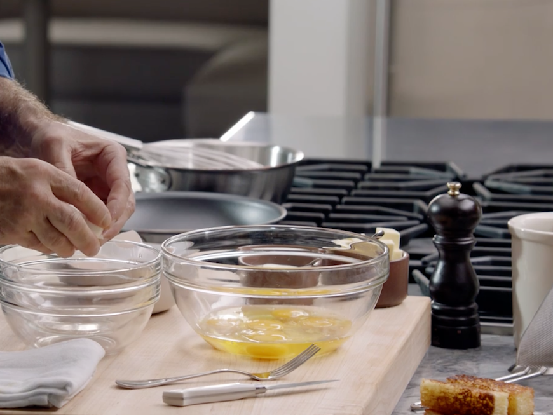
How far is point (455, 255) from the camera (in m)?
2.22
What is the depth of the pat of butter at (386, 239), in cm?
224.6
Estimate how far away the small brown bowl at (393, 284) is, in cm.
222.0
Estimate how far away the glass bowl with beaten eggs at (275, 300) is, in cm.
206.6
